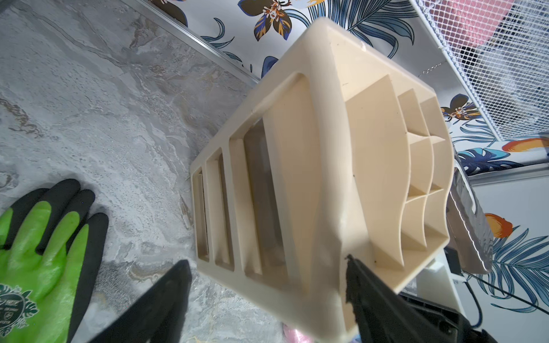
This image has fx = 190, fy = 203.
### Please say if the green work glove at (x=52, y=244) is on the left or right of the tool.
Left

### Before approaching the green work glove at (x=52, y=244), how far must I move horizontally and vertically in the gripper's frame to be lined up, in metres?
0.233 metres left; 0.079 metres down

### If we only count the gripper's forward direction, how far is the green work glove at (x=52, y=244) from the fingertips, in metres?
0.083 metres

